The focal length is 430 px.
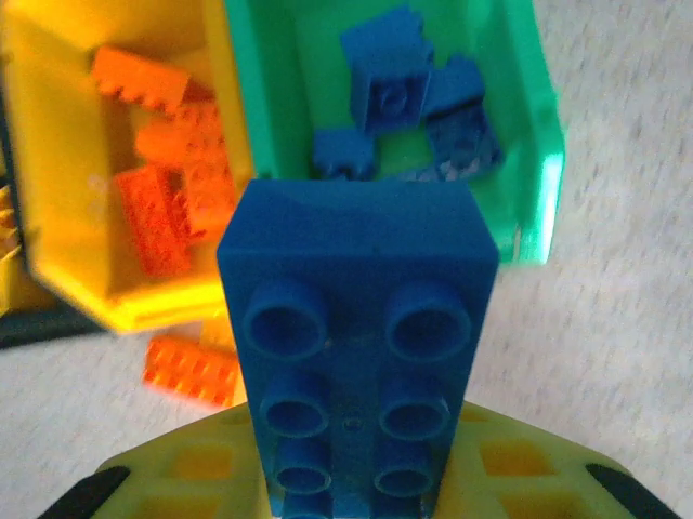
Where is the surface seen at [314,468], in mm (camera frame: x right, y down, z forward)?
(-5, 33, 67)

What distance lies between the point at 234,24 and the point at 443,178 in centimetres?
12.0

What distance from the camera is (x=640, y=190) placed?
0.718 ft

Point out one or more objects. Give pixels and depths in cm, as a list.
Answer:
- blue brick (357, 315): 5.4 cm

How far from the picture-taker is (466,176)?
215 mm

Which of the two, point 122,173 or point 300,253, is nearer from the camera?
point 300,253

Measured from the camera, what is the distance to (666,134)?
216 millimetres

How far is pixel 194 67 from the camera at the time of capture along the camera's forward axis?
0.875 ft

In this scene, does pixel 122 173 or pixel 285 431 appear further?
pixel 122 173

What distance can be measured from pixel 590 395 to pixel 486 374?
0.05m

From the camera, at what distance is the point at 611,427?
0.22 meters

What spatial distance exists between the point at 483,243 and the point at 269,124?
14.8 cm

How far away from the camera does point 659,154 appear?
0.710ft

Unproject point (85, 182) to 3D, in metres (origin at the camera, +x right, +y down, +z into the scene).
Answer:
(-0.144, -0.045, 0.231)

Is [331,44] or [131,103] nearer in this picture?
[331,44]

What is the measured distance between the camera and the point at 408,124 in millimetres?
210

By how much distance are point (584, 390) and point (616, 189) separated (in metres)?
0.11

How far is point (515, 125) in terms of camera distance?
17.9cm
